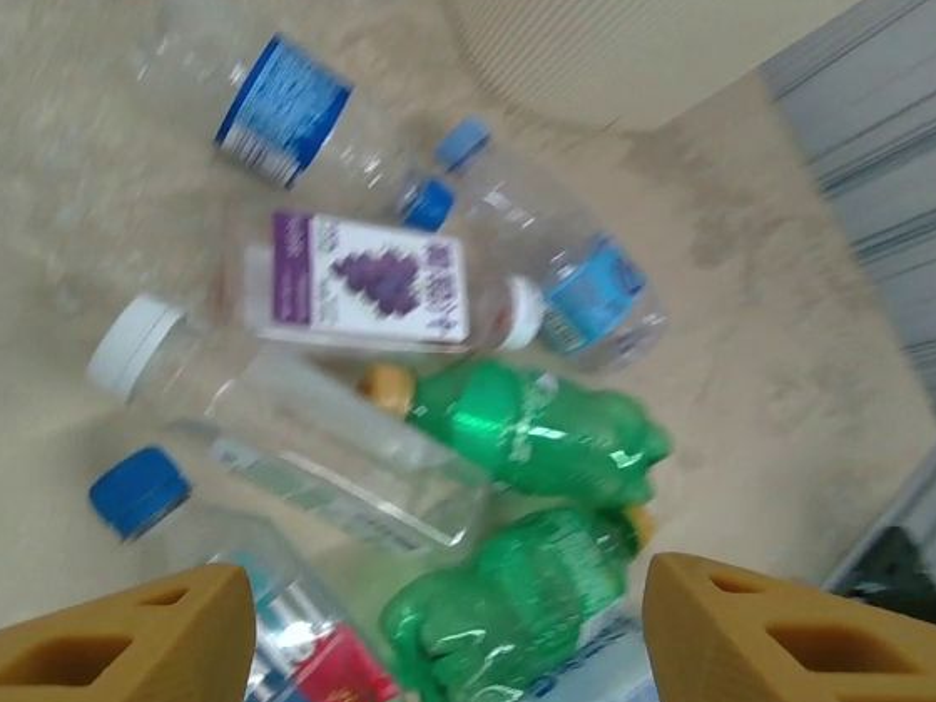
Which would you need a smaller bag to carry, the green bottle at (550, 437) or the cap at (146, 485)?
the cap
Would a gripper nudging the blue label at (286, 109) straight to the image's vertical midline push it right or left?
right
If the cap at (146, 485) and the green bottle at (550, 437) swapped places, would the cap at (146, 485) end up farther left in the picture?
no
Is the pixel column number of the cap at (146, 485) higher than that of the image's centre column?
no
Suppose someone at the camera is told the green bottle at (550, 437) is leftward of the blue label at (286, 109). Were they told the truth?
no
If your backpack had only a little room left, which would be harder to squeeze in: the cap at (146, 485) or the green bottle at (550, 437)?
the green bottle
